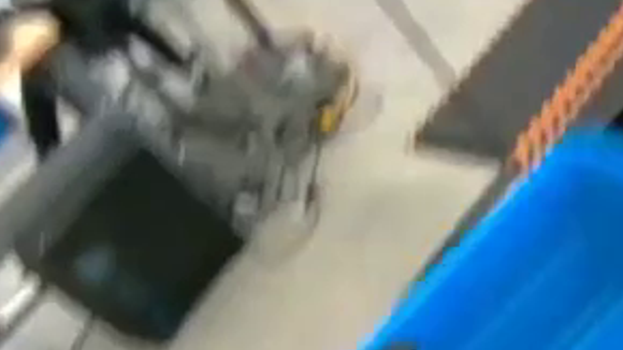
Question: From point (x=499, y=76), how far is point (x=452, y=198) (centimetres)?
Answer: about 50.2 centimetres

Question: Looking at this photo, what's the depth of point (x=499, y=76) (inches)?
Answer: about 88.6 inches

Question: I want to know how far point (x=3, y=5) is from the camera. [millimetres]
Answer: about 2633 millimetres

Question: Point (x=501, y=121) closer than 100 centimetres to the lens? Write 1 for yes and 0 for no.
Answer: 0

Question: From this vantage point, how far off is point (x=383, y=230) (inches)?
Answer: about 82.7 inches

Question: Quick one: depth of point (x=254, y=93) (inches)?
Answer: about 120.3 inches

